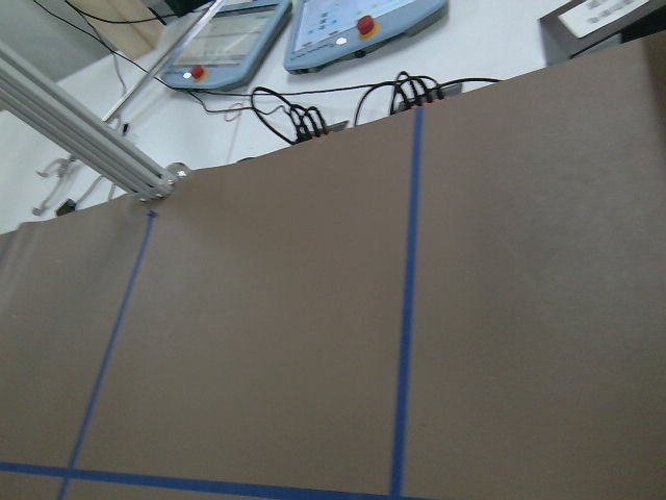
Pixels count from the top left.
Distance from camera to the spot at 130,42: does it exceed 80 cm? Format: JSON
Answer: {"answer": true}
How far back from the spot at 657,321 is the spot at 441,221 along the optical axis, in cm? Format: JSON
Answer: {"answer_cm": 12.2}
How far are the spot at 130,42 and the spot at 439,286 from each other, in cm? Format: JSON
Answer: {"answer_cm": 114.0}
how far apart the spot at 363,449 and the spot at 441,221
I need it in cm. Format: JSON
Answer: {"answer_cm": 21.7}
Need the farther of the spot at 512,122 and the spot at 363,449 from the camera. Format: JSON
Answer: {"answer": "spot at 512,122"}
Find the depth of the spot at 439,286. I need it in cm. Format: JSON
Answer: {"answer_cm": 43.0}
I'm wondering how far the spot at 512,122 is from the spot at 280,476. I need it in cm. Format: JSON
Answer: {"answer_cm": 39.6}
